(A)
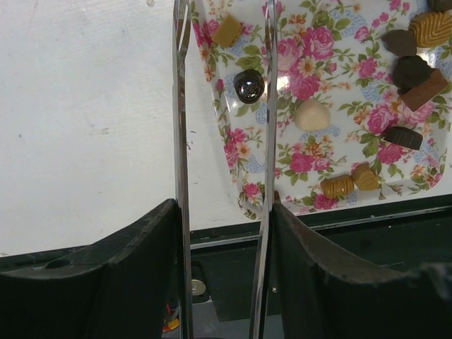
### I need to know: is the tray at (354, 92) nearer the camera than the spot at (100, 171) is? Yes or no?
yes

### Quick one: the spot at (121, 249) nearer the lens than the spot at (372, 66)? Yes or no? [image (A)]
yes

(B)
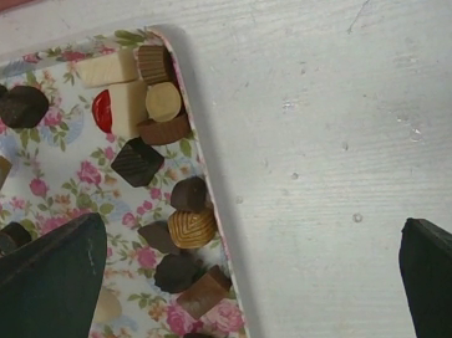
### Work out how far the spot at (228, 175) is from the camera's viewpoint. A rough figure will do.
36 cm

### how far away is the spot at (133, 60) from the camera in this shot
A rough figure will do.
35 cm

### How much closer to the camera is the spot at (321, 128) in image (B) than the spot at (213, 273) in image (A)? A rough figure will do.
7 cm

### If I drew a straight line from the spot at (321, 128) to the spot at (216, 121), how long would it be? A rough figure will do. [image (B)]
7 cm

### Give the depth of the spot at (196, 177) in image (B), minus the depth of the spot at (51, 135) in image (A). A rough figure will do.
5 cm

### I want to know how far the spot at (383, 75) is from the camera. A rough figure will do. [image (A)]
27 cm

